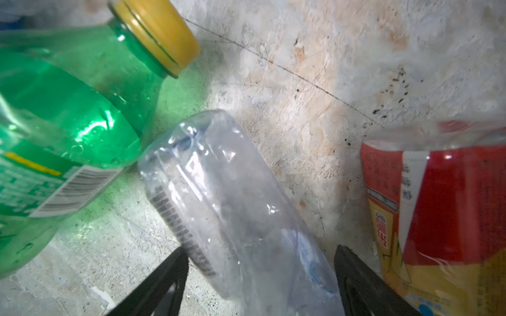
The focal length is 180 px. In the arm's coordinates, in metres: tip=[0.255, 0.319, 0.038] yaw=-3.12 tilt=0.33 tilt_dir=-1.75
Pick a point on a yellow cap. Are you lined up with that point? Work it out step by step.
Yellow cap: at (158, 34)
Spot straight below the gripper: (254, 225)
Error right in the image ≈ -0.042 m
Error up in the image ≈ 0.099 m
Image right, in the arm's axes = (cos(yaw), sin(yaw)) = (cos(-3.12), sin(-3.12)) = (-1.000, -0.022)
Image up, in the arm's axes = (-sin(yaw), cos(yaw)) = (0.022, -1.000)
Move = error right · image right + error up · image up = -0.042 · (-1.000, -0.022) + 0.099 · (0.022, -1.000) = (0.044, -0.098) m
Goal = tip + move = (0.255, 0.319) + (0.044, -0.098) = (0.299, 0.221) m
Distance to move = √(0.044² + (-0.098)²) = 0.107 m
Lined up (within 0.02 m)? 0.107 ≥ 0.02, so no
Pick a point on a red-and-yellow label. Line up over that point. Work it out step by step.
Red-and-yellow label: at (438, 205)
Spot straight below the gripper: (254, 225)
Error right in the image ≈ 0.076 m
Error up in the image ≈ 0.033 m
Image right, in the arm's axes = (cos(yaw), sin(yaw)) = (cos(-3.12), sin(-3.12)) = (-1.000, -0.022)
Image up, in the arm's axes = (-sin(yaw), cos(yaw)) = (0.022, -1.000)
Move = error right · image right + error up · image up = 0.076 · (-1.000, -0.022) + 0.033 · (0.022, -1.000) = (-0.075, -0.035) m
Goal = tip + move = (0.255, 0.319) + (-0.075, -0.035) = (0.180, 0.284) m
Distance to move = √((-0.075)² + (-0.035)²) = 0.083 m
Lined up to begin with (within 0.02 m)? 0.083 ≥ 0.02, so no
